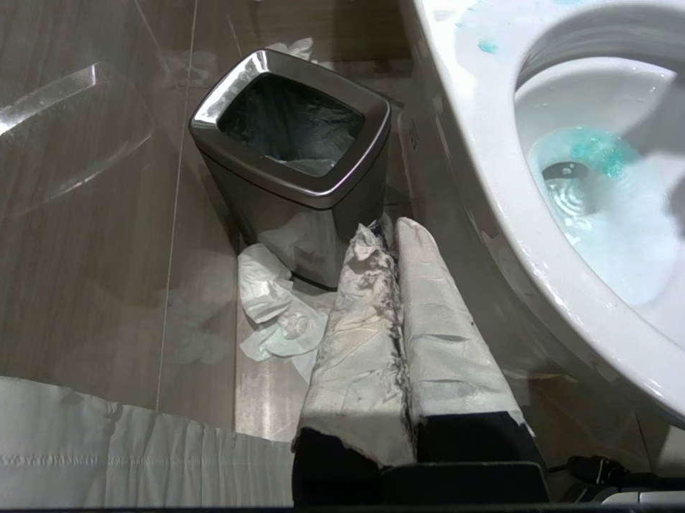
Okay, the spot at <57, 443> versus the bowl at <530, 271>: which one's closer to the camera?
the spot at <57, 443>
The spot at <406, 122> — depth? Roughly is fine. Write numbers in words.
ninety-seven centimetres
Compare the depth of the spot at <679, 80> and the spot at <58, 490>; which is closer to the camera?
the spot at <58, 490>
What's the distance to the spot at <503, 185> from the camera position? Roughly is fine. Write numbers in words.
thirty-nine centimetres
